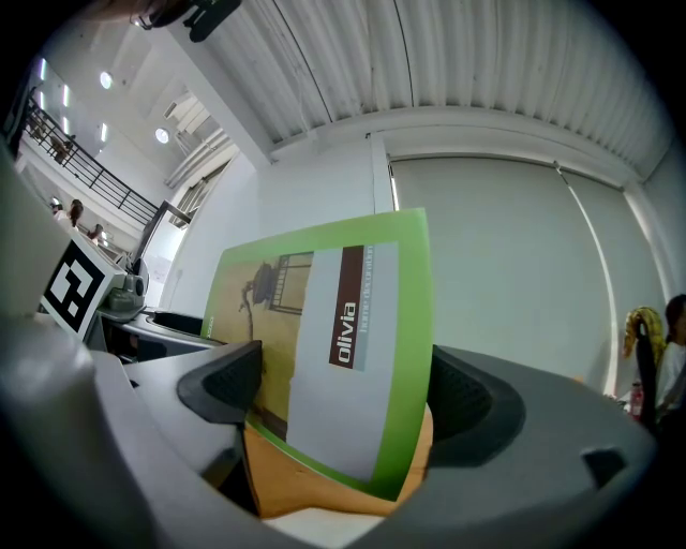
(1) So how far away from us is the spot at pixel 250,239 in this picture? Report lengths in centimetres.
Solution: 99.1 centimetres
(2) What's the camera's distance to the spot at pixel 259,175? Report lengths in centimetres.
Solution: 135.1 centimetres
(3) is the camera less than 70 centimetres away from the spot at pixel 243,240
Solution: no
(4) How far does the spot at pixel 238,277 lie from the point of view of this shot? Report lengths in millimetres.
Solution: 143 millimetres
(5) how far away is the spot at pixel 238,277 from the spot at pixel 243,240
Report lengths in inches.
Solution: 41.8 inches
